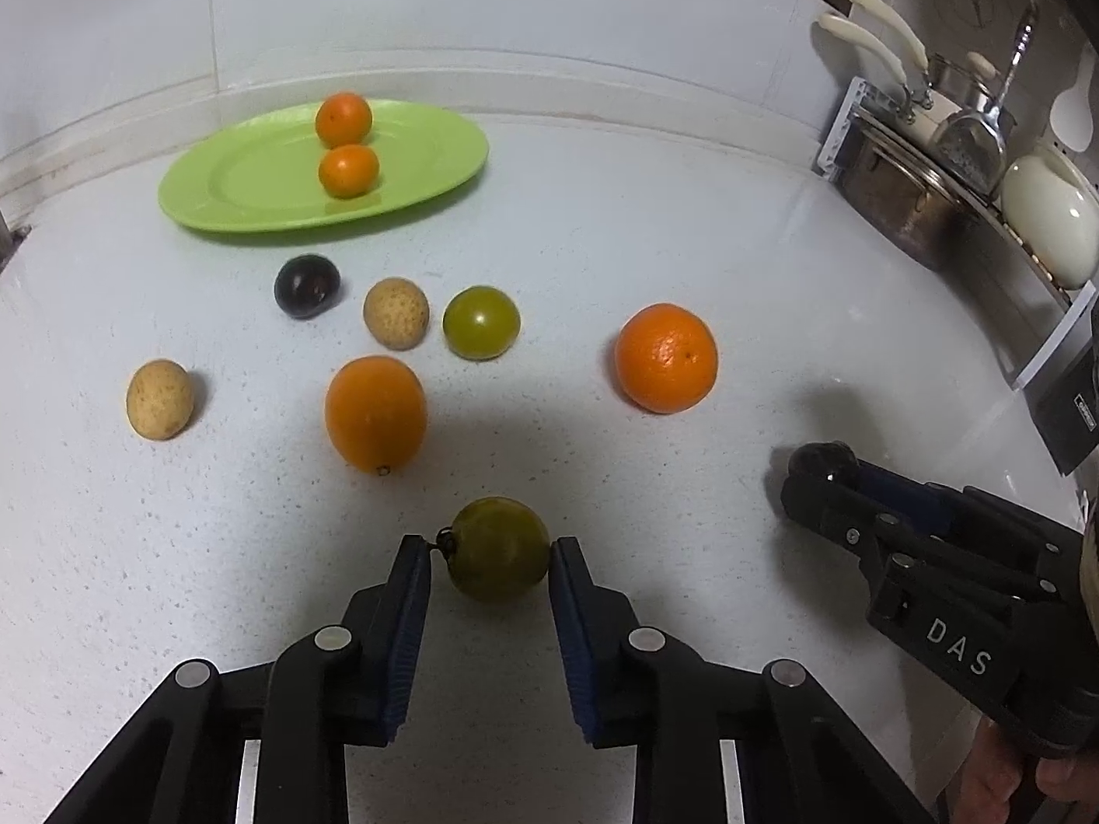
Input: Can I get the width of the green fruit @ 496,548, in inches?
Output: ~1.0 inches
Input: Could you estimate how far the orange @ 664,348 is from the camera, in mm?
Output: ~154 millimetres
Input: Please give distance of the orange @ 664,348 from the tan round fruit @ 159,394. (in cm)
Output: ~17.3 centimetres
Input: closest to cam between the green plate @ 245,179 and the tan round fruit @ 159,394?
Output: the tan round fruit
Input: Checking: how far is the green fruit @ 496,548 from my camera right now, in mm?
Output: ~111 millimetres
